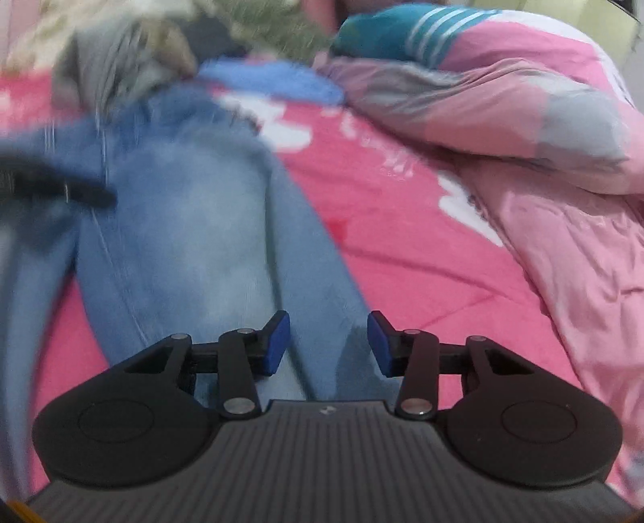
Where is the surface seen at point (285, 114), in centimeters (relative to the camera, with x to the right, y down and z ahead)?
(-6.2, -20.0, 40.9)

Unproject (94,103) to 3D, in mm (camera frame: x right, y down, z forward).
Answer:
(-277, -176, 247)

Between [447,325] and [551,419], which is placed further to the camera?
[447,325]

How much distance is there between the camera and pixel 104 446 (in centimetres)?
3.7

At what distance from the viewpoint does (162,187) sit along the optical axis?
21.9cm

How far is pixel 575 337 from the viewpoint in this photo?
23.2cm

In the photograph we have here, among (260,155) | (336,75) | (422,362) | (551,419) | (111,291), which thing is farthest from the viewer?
(336,75)

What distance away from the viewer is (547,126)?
0.942 ft

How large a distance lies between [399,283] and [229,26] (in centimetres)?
62.7

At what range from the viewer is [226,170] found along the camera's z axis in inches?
10.11

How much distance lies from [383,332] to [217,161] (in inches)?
9.09

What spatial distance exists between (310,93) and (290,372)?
0.461 meters

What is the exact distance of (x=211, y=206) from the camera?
220mm

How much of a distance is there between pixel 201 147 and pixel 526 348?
1.208 ft

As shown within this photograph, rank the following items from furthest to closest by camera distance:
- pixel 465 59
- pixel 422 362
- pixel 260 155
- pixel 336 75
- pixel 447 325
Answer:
pixel 336 75
pixel 465 59
pixel 260 155
pixel 447 325
pixel 422 362

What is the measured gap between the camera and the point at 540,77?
0.958ft

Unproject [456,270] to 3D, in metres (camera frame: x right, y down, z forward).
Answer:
(0.124, 0.019, 0.271)

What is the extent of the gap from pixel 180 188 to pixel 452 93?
0.376 metres

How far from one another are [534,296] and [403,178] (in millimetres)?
220

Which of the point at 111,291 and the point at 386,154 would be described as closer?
the point at 111,291

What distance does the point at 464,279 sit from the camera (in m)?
0.267

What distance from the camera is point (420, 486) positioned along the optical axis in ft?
0.120

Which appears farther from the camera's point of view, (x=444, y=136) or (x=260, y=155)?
(x=444, y=136)
